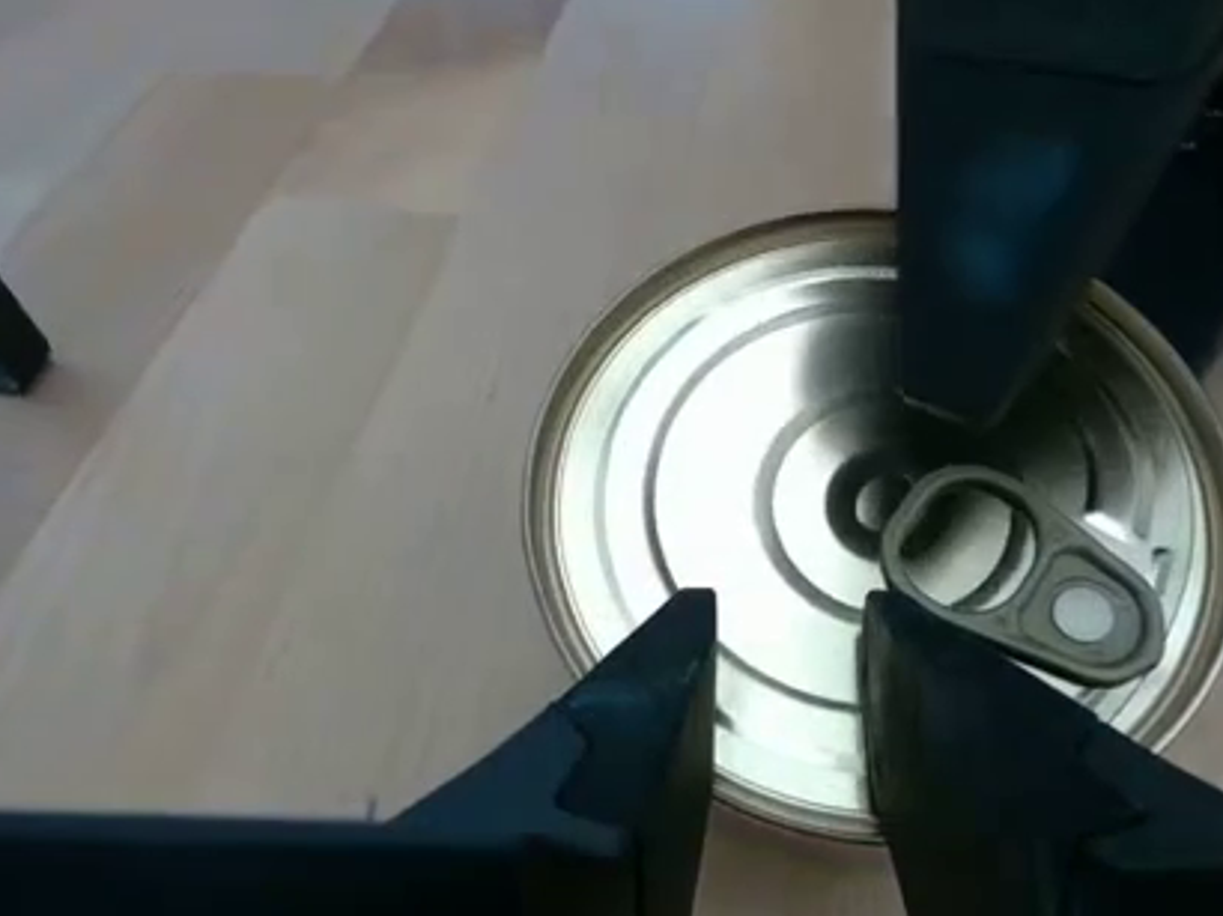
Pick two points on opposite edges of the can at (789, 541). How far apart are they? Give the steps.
Actual span ~ 8.5 cm
Endpoints: (548, 620), (1209, 406)
Span in the image = sqrt((1209 - 548)**2 + (620 - 406)**2) = 695 px
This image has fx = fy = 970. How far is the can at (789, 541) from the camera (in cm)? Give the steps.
Depth = focal length * actual span / span in the image = 970 * 8.5 / 695 = 11.9 cm
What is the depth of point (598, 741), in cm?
6.9
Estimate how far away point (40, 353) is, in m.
0.160
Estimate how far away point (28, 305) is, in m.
0.170
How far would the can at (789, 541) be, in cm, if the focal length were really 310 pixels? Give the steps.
Depth = focal length * actual span / span in the image = 310 * 8.5 / 695 = 3.8 cm
